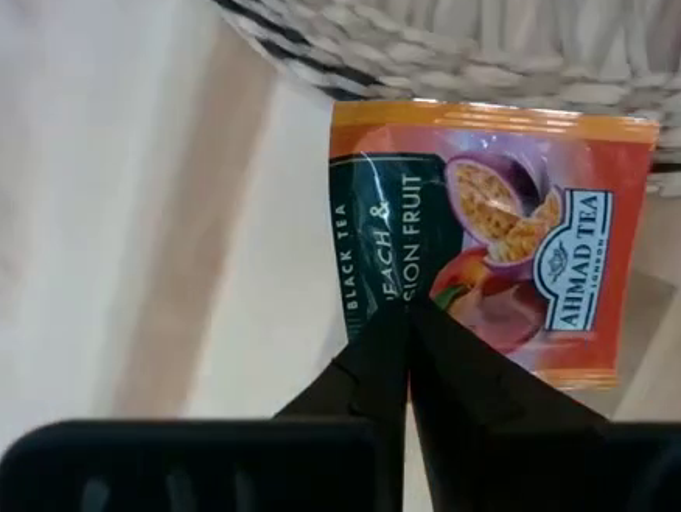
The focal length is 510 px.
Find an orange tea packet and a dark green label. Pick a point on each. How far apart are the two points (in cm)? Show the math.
Orange tea packet: pixel (487, 193), depth ~ 10.7 cm
Dark green label: pixel (397, 229), depth ~ 10.6 cm
Difference in the image plane ~ 2.1 cm
Depth difference = 10.7 - 10.6 = 0.1 cm
Total distance = sqrt(difference in the image plane**2 + depth difference**2) = sqrt(2.1**2 + 0.1**2) = 2.1 cm
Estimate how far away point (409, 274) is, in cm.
10.7
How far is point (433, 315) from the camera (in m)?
0.10
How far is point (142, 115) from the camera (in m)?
0.18
